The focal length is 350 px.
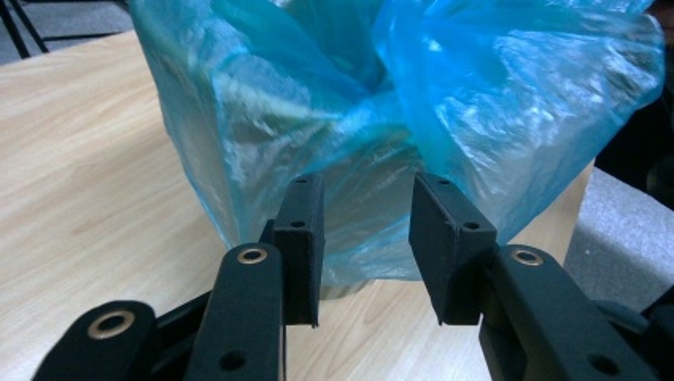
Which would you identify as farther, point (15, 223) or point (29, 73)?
point (29, 73)

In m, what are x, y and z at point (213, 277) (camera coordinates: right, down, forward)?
(-0.098, 0.069, 0.275)

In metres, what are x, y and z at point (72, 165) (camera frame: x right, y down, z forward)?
(-0.244, -0.023, 0.315)

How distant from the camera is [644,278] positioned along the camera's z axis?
1.164m

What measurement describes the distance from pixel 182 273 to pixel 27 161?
18.6 cm

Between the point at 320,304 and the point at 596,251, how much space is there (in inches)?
51.96

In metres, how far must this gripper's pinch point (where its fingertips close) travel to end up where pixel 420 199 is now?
0.020

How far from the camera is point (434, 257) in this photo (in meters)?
0.085

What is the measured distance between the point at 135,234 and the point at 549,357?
1.010 ft

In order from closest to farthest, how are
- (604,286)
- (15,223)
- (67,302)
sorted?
(67,302), (15,223), (604,286)

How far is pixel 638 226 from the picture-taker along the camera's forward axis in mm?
1319

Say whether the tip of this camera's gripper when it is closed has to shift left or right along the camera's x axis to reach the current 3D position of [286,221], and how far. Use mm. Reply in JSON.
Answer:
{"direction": "left", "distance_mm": 21}

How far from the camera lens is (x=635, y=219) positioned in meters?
1.336

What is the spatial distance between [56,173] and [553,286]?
382 millimetres

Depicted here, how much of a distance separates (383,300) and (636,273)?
133.7 cm

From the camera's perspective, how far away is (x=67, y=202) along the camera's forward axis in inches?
11.49

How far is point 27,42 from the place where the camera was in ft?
4.249

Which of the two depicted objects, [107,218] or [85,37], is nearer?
[107,218]

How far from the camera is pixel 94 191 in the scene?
0.303 metres

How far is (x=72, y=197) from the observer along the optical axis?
295mm

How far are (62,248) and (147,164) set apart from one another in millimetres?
101

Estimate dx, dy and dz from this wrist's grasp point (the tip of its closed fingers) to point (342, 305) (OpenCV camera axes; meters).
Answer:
(-0.005, 0.091, 0.168)

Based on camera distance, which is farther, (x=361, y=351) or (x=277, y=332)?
(x=361, y=351)

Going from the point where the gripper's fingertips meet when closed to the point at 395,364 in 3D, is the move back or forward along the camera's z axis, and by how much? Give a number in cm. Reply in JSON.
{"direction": "forward", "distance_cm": 14.7}

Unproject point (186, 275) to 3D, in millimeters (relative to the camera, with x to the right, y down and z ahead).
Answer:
(-119, 67, 272)

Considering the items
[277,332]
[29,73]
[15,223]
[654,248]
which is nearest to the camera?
[277,332]

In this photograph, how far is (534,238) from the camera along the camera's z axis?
0.364 m
